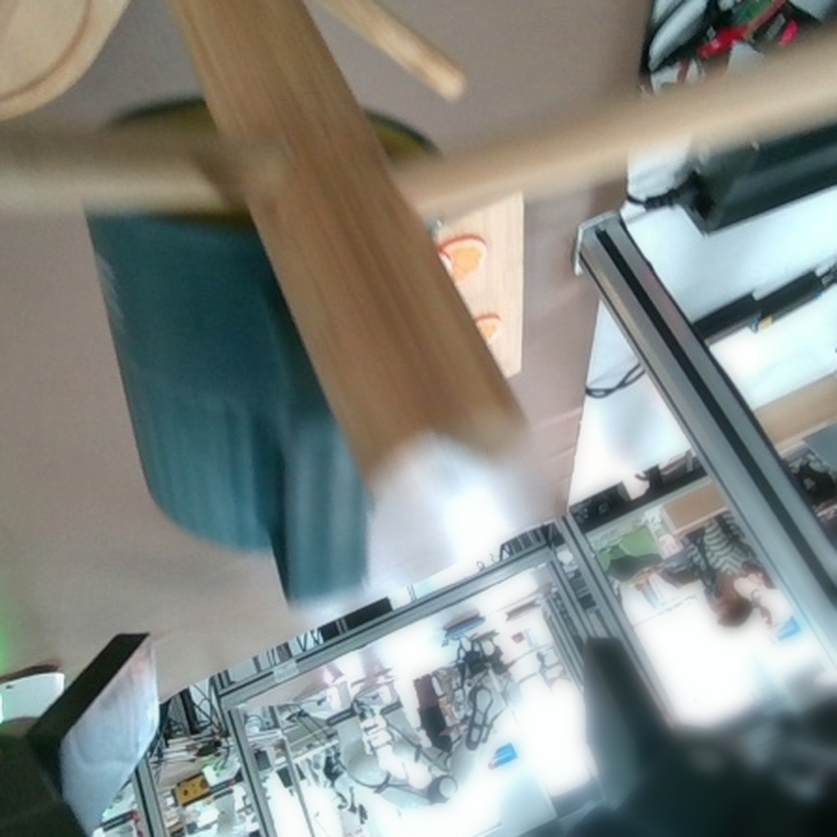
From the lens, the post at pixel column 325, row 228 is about 10.6 centimeters away.
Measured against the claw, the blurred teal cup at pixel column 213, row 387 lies left.
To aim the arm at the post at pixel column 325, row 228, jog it 0.3 centimeters to the left and 9.3 centimeters up.
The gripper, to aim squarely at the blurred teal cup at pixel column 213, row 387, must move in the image up.
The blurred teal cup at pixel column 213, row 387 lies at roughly 13.7 centimeters from the camera.
